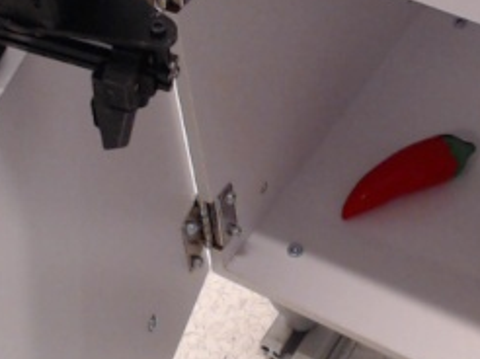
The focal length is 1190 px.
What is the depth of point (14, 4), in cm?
39.4
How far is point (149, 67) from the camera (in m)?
0.417
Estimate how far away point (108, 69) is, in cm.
41.1
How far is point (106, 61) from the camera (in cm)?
41.6
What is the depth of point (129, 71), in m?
0.411
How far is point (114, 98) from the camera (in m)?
0.418
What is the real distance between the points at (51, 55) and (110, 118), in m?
0.030
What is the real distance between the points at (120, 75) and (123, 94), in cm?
0.8
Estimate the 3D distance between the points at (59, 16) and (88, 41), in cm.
2.5
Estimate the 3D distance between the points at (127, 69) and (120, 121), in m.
0.028
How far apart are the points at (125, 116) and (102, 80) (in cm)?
1.9
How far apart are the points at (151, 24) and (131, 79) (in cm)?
2.1
